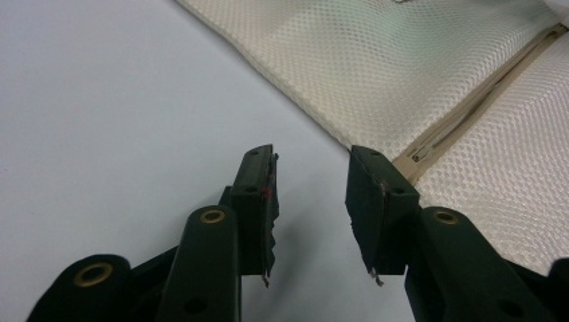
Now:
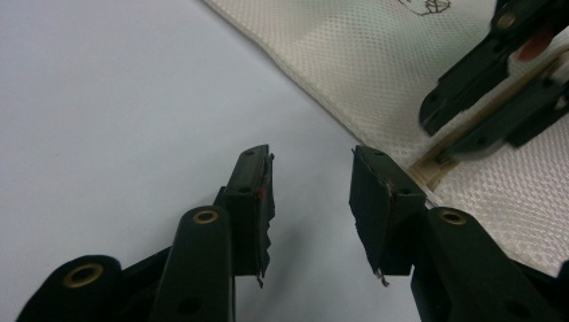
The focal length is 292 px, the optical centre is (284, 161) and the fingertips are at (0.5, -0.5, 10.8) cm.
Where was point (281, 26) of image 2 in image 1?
[252, 20]
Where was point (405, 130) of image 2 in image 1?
[382, 127]
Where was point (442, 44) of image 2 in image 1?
[421, 33]
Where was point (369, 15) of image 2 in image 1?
[344, 4]
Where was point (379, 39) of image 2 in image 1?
[354, 30]
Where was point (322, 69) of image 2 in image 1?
[295, 64]
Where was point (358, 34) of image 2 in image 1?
[333, 25]
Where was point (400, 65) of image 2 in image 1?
[377, 56]
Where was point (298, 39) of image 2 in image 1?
[270, 33]
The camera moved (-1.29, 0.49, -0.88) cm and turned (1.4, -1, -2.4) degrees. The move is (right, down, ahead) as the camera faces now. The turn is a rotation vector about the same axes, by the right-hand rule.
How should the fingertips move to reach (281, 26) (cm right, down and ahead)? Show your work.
Match in image 1: (252, 20)
Lens distortion: small
With the camera's turn undone = (252, 20) rotated by (-1.4, 1, 2.4) degrees = (263, 28)
Shift in x = 263 − 281 = -18 px
Pixels from centre = 263 − 284 = -21 px
Depth = (focal length × move right − pixels from centre × move ahead) ÷ shift = (292 × (-1.29) − (-21) × (-0.88)) ÷ (-18) = (-376.68 − 18.48) ÷ (-18) = -395.16 ÷ (-18) = 22.0 cm
Right of the camera = (x − centre x) × depth ÷ focal length = (281 − 284) × 22.0 ÷ 292 = -0.2 cm
Down from the camera = (y − centre y) × depth ÷ focal length = (26 − 161) × 22.0 ÷ 292 = -10.2 cm
From the fingertips = (right, down, depth) − fingertips = (-0.2, -10.2, 22.0) − (0.5, -0.5, 10.8) = (-0.7, -9.7, 11.2) cm
Is that point where the fingertips would close? no
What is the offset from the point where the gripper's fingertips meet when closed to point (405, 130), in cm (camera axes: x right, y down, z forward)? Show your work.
Match in image 1: (382, 127)
Lens distortion: small, but the shift is too small to rely on once the turn is undone
Estimated depth ≈ 17.0 cm
Right of the camera = (x − centre x) × depth ÷ focal length = (405 − 284) × 17.0 ÷ 292 = 7.0 cm
Down from the camera = (y − centre y) × depth ÷ focal length = (130 − 161) × 17.0 ÷ 292 = -1.8 cm
From the fingertips = (right, down, depth) − fingertips = (7.0, -1.8, 17.0) − (0.5, -0.5, 10.8) = (6.5, -1.3, 6.2) cm
Is that point where the fingertips would close? no
